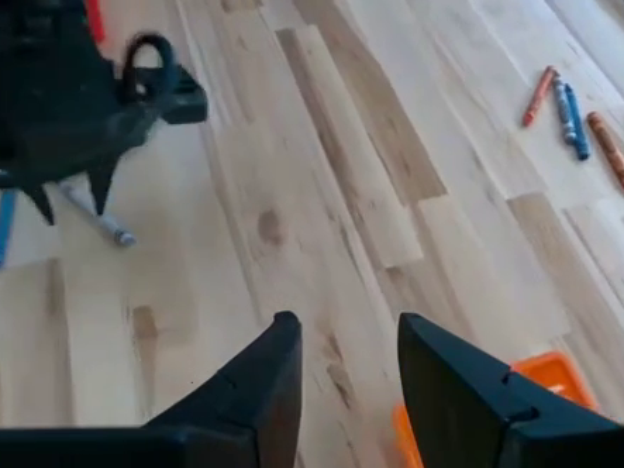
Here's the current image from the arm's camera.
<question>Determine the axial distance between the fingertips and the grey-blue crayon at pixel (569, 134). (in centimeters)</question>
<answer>Approx. 33.1 cm.</answer>
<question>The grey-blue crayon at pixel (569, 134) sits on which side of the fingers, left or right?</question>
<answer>I'd say right.</answer>
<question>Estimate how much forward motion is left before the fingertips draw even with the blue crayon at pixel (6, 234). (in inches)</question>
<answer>It's 8.9 in.</answer>
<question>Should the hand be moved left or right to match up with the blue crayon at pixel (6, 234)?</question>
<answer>Left!</answer>
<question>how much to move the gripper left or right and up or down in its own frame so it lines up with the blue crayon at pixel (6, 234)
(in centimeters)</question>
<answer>It's 24.3 cm to the left and 5.1 cm down in the gripper's frame.</answer>
